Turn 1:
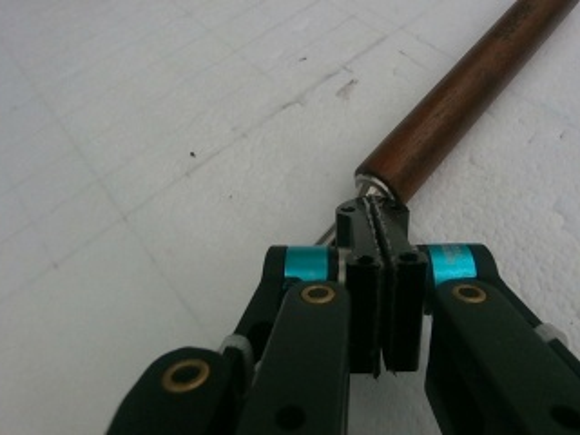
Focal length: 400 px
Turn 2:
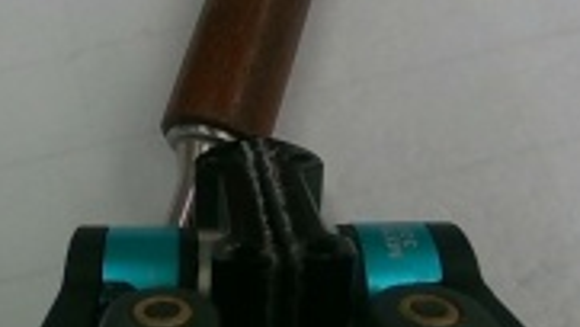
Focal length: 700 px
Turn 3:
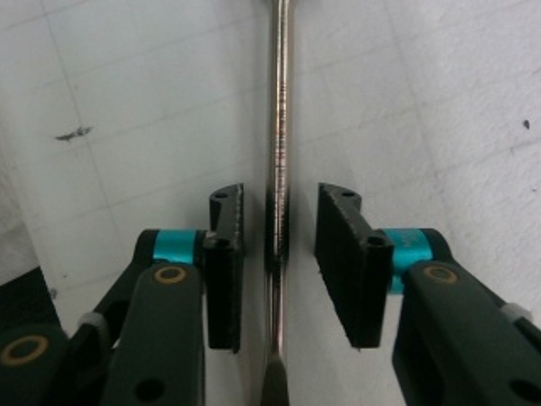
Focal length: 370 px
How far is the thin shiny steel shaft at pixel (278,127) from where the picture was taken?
10.7 cm.
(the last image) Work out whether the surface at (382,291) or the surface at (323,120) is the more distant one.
The surface at (323,120), by depth.
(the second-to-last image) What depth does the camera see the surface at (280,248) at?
Approximately 7.7 cm.
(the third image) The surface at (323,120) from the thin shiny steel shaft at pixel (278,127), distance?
My estimate is 1.4 cm.
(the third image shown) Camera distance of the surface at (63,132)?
Around 10.5 cm.
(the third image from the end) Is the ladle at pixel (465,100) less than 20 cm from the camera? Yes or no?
Yes.
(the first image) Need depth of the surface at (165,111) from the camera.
Depth: 15.2 cm.
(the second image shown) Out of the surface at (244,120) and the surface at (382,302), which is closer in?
It looks like the surface at (382,302) is nearer.
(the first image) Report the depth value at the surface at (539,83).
That's 12.8 cm.
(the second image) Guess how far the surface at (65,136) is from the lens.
Approximately 11.8 cm.
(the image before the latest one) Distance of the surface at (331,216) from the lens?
11.5 cm from the camera.
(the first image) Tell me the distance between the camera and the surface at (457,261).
7.4 cm.
